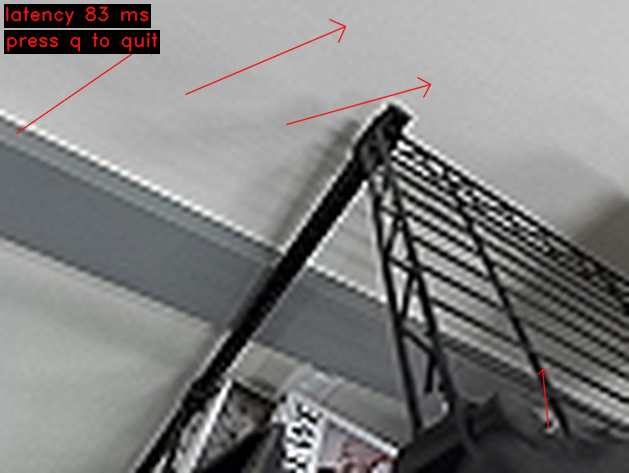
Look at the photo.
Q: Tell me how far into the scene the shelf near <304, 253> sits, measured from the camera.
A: approx. 511 millimeters
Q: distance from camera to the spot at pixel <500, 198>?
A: approx. 522 millimeters
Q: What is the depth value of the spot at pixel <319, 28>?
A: approx. 426 millimeters
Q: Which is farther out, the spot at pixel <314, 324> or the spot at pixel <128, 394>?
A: the spot at pixel <128, 394>
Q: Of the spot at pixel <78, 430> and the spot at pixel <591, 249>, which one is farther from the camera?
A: the spot at pixel <78, 430>
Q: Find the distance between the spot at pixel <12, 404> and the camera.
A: approx. 750 millimeters
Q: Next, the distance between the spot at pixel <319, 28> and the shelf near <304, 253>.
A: approx. 232 millimeters
